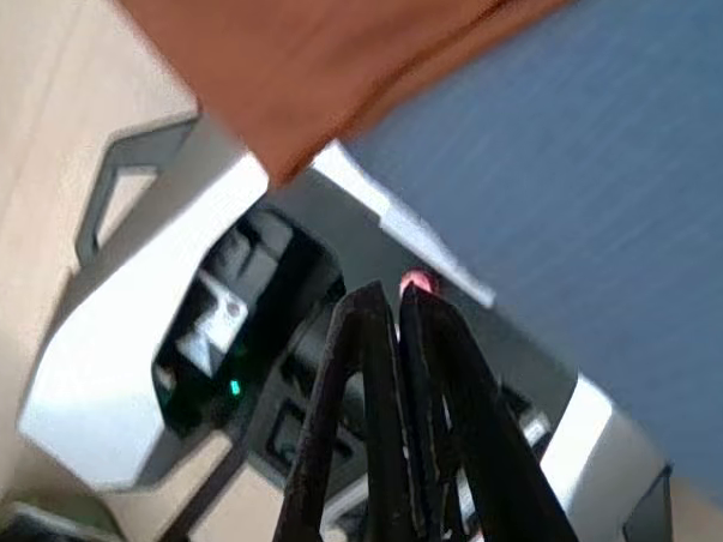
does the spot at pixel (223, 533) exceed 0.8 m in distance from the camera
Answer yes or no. yes
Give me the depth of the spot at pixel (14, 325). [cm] 125.9
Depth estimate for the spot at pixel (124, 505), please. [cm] 134.0
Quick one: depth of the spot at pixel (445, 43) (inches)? 6.2
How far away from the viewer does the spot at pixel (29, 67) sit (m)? 1.055
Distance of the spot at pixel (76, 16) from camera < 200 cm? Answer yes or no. yes
